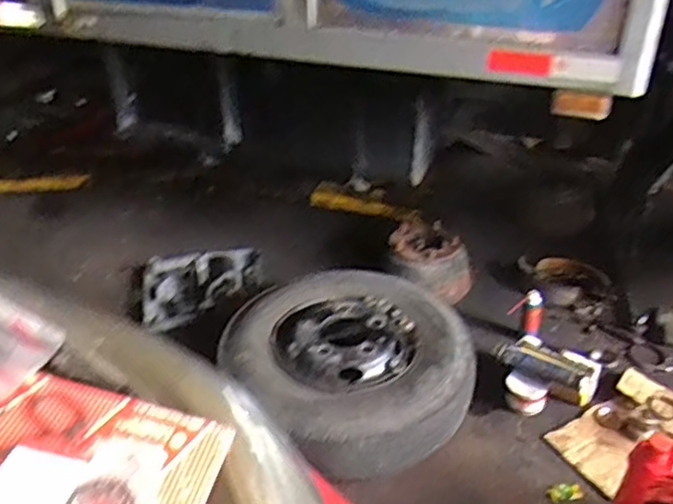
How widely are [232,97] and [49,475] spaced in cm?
184.3

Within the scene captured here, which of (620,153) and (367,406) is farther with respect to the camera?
(620,153)

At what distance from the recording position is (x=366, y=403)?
5.632 feet

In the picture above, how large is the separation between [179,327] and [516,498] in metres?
1.300

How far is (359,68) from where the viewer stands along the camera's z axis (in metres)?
1.969

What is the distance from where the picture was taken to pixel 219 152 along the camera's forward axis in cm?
246.1

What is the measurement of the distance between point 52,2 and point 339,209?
51.09 inches

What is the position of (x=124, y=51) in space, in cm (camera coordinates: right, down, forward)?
(-72.3, -68.4, 228.1)

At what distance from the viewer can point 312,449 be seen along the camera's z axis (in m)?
1.674

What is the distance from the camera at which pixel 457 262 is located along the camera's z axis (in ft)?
8.769

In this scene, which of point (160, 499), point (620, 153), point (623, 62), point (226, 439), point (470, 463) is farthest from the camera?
point (620, 153)

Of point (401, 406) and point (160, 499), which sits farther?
point (401, 406)

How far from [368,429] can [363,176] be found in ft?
3.710

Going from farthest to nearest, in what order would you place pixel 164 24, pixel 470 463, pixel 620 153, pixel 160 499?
pixel 620 153
pixel 164 24
pixel 470 463
pixel 160 499

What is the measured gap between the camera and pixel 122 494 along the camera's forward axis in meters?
0.565

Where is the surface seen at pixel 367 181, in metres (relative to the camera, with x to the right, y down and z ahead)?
(0.121, -0.271, 2.573)

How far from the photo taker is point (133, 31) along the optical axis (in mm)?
2154

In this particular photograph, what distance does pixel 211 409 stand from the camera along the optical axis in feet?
2.197

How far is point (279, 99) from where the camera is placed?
2.279m

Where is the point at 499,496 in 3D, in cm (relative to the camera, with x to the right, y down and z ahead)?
(42.4, 63.6, 173.5)

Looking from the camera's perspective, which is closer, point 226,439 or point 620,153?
point 226,439

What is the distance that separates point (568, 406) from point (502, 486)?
1.094 feet

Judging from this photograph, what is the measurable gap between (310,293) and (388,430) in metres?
0.556
